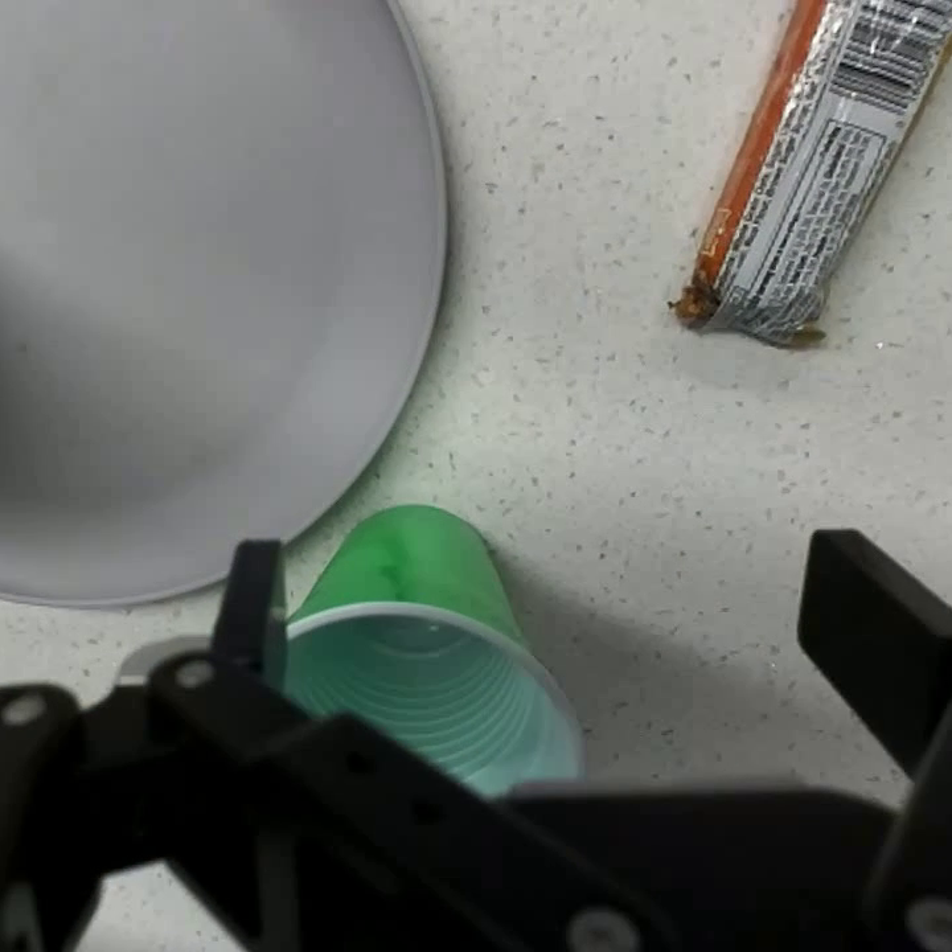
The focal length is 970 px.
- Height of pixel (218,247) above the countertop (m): 0.00
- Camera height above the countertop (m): 0.32
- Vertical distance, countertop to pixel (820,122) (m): 0.03
